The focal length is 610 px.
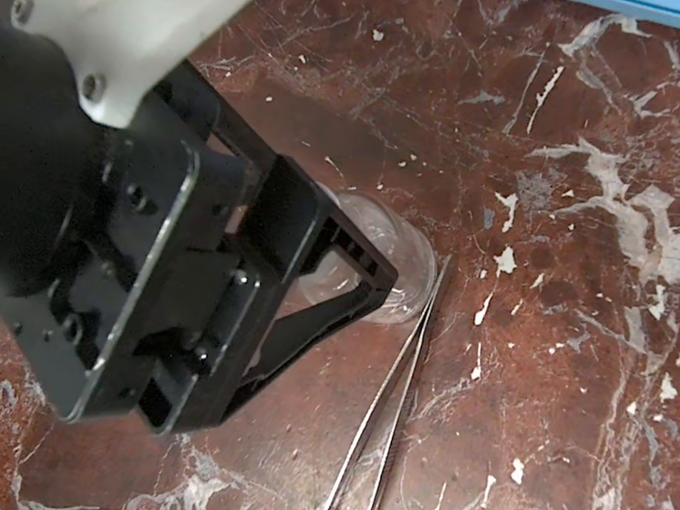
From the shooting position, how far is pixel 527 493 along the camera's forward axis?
0.769ft

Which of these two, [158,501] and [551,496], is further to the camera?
[158,501]

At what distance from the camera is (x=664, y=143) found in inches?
9.02

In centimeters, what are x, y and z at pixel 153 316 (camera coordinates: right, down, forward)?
(-3.8, 1.3, 14.7)

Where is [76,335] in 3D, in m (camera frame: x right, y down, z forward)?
(-0.054, 0.016, 0.152)

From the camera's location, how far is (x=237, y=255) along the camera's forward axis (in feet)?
0.495

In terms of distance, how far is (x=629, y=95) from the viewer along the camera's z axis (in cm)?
24.0

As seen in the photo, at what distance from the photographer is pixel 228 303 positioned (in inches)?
6.08

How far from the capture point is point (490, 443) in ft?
0.805

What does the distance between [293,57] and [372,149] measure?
6.9cm

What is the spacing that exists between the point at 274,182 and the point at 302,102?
174 mm

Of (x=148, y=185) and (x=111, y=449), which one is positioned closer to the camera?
(x=148, y=185)

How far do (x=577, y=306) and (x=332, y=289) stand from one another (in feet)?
0.332

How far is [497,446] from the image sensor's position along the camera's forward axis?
24.4 centimetres

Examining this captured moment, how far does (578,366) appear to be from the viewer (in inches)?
9.15

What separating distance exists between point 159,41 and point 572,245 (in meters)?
0.170

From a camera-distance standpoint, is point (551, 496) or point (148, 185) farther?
point (551, 496)

